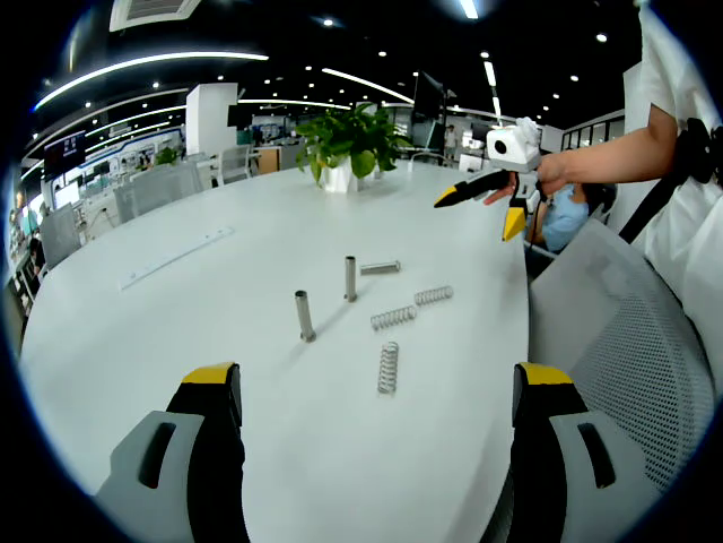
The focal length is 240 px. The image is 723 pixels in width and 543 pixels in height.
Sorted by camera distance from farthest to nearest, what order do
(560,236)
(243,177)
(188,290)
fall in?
(243,177)
(560,236)
(188,290)

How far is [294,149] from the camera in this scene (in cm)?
442.8

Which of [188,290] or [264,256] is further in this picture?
[264,256]

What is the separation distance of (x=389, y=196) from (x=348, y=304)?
0.546m

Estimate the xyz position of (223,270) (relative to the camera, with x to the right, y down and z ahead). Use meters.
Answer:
(-0.239, 0.010, 0.332)

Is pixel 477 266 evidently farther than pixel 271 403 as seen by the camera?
Yes

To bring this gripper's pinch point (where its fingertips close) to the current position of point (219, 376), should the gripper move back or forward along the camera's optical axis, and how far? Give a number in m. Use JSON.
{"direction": "back", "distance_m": 0.036}

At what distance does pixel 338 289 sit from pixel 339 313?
0.050m

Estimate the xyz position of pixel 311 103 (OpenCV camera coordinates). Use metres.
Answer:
(-1.691, -4.482, 5.419)

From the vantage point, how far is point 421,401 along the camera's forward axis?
0.182m

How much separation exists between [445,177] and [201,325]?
134.0 cm

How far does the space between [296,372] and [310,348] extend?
3.2 centimetres

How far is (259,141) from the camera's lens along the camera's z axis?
5133mm

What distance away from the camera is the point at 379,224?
0.524 m

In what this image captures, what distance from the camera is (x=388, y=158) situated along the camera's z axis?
0.740 metres

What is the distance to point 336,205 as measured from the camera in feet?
2.076

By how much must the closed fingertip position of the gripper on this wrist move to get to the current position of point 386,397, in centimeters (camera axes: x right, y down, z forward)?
(0.9, 5.7, 6.9)

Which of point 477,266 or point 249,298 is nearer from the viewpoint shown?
point 249,298

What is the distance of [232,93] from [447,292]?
672.0 centimetres

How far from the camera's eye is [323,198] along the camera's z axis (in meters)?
0.692

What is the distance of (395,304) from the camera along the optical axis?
0.296 m

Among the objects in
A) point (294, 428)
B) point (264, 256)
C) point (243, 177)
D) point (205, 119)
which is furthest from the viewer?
point (205, 119)

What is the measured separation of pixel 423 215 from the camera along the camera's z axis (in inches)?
23.72

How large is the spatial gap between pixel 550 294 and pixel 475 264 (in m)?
0.151

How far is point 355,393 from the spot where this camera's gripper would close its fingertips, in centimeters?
9.1

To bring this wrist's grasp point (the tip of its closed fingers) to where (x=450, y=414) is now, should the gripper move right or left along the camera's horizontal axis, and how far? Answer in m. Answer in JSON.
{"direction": "right", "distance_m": 0.063}

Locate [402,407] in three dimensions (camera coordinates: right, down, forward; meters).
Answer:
(0.026, 0.121, 0.176)
